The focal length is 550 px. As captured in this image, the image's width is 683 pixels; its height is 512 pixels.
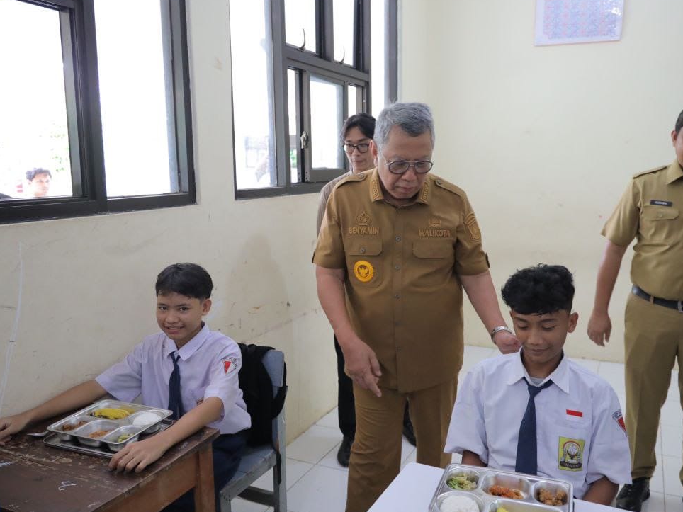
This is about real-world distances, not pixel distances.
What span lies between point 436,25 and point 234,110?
8.06ft

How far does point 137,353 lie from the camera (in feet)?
6.16

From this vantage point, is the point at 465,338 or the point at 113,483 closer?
the point at 113,483

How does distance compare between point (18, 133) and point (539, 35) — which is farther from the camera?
point (539, 35)

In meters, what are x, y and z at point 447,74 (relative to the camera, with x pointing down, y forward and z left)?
(-1.43, 4.25, -0.83)

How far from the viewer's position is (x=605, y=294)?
239 cm

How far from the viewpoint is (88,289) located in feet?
5.93

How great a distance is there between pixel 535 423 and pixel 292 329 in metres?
1.67

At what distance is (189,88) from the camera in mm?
2161

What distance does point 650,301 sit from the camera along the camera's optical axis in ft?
7.17

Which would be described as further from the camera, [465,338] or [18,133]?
[465,338]

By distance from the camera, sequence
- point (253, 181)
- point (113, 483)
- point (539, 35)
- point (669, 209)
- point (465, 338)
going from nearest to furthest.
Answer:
point (113, 483), point (669, 209), point (253, 181), point (539, 35), point (465, 338)

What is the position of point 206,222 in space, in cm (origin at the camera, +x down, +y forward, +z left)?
(-14, 227, 55)

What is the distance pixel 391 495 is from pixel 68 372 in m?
1.14

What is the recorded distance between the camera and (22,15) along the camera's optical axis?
172 centimetres

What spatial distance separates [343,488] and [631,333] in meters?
1.43

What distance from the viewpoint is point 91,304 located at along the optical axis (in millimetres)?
1822

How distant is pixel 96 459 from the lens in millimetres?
1454

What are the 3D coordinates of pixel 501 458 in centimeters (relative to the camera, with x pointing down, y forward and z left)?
(53, 143, -42)

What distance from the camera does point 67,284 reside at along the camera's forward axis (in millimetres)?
1747

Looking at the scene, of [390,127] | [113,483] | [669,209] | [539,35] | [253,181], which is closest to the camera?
[113,483]

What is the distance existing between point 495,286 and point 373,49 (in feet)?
6.78

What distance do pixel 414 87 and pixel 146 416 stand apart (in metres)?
3.22
